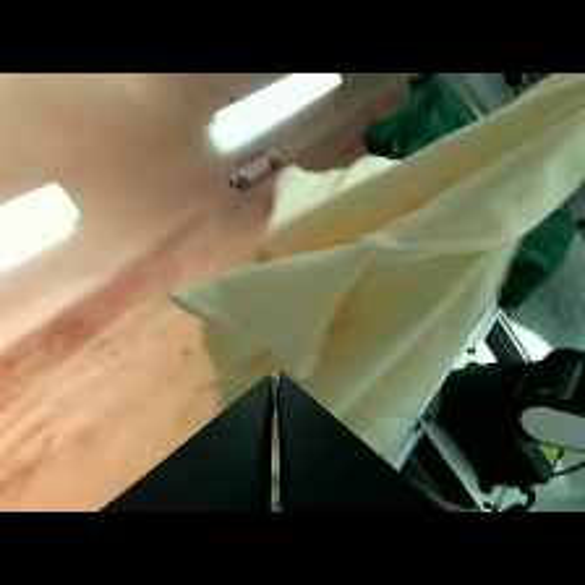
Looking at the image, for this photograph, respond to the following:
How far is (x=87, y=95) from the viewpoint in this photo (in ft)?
1.836

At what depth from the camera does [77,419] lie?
1.522ft

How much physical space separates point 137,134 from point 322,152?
0.237 meters

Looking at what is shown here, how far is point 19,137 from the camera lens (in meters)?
0.509

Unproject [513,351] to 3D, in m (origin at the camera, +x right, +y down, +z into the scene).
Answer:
(0.315, 0.064, 0.820)

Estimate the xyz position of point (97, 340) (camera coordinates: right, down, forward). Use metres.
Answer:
(-0.137, 0.030, 0.493)

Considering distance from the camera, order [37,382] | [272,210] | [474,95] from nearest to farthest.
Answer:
[37,382] < [272,210] < [474,95]

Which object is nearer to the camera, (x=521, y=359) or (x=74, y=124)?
(x=74, y=124)

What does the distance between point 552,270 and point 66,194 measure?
64.2 cm

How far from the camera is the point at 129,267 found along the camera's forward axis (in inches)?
20.85

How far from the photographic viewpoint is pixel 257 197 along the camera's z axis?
0.642 meters

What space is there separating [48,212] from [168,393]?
17.4 cm

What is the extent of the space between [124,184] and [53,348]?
0.165 metres

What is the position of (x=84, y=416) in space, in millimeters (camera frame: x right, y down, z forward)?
(-140, 85, 468)

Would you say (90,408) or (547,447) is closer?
(90,408)

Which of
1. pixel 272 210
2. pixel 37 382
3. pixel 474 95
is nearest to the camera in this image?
pixel 37 382

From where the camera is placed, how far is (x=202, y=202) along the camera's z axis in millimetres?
599

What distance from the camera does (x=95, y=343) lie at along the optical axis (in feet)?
1.608

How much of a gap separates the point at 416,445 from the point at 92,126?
448 millimetres

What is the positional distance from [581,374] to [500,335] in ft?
0.823

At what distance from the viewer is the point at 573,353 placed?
0.588 meters

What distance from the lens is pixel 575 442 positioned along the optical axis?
1.865 feet
